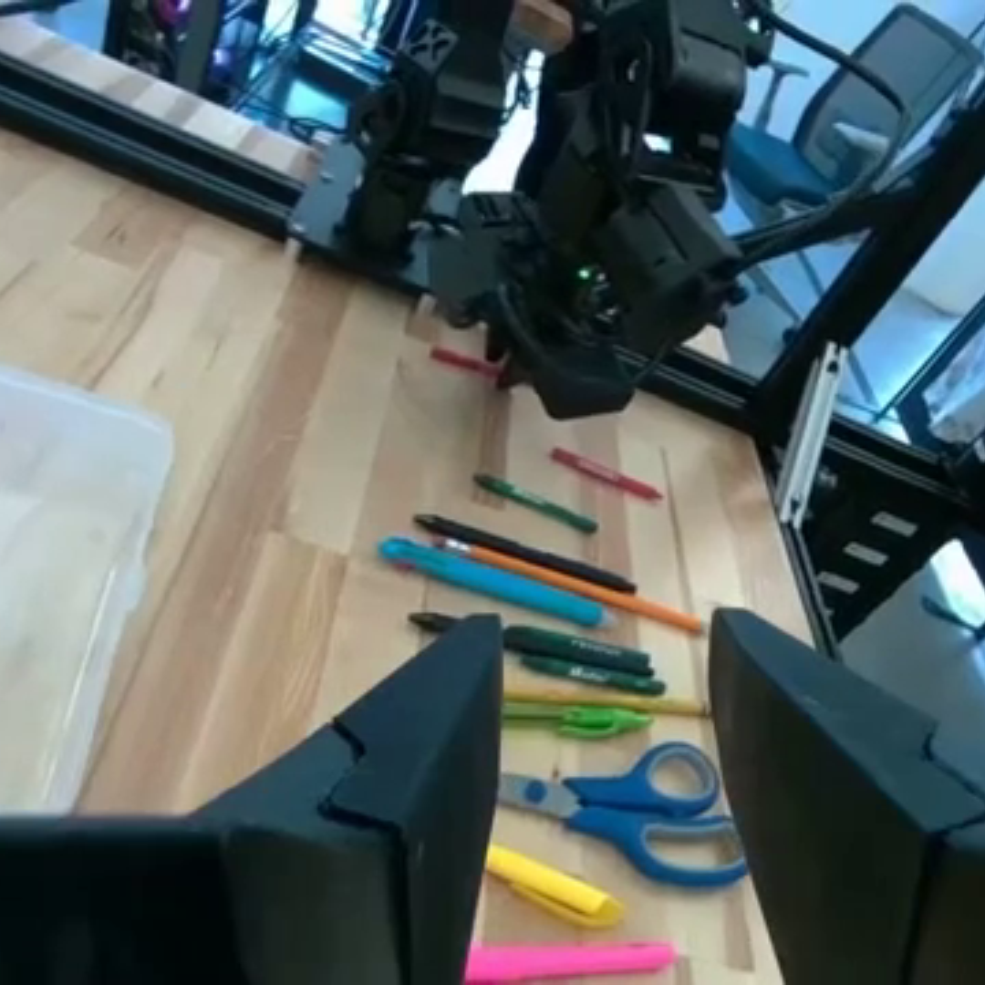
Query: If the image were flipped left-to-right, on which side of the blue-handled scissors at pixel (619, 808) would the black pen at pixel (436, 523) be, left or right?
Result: right
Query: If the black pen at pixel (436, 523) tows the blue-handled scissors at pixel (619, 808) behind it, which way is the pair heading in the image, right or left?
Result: left
